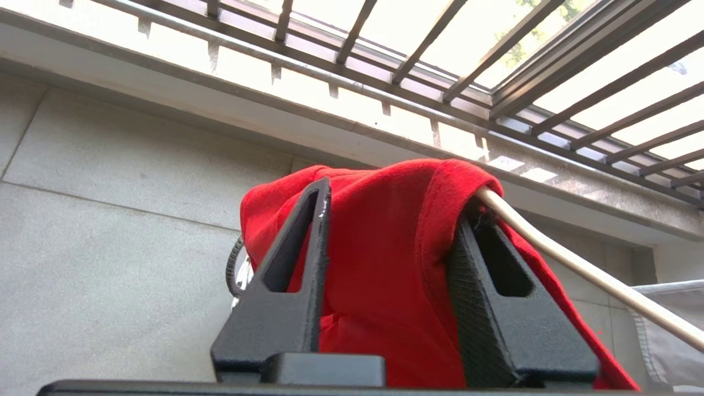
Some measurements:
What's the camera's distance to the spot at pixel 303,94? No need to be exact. ~76 centimetres.
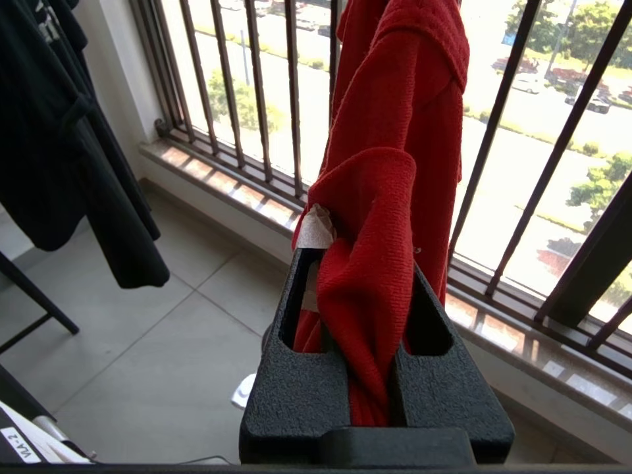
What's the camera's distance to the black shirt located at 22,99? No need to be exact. ~57 centimetres.
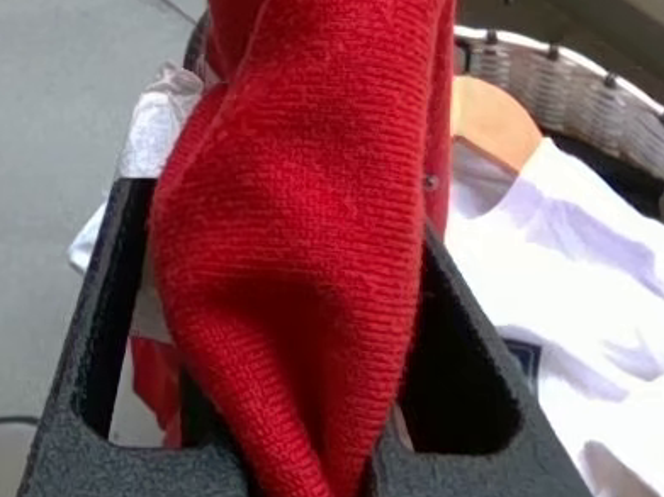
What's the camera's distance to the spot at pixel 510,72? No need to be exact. ~71 centimetres.
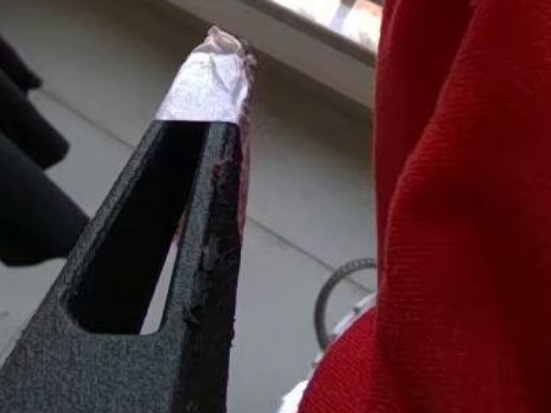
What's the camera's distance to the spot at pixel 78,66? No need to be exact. ~166 centimetres.
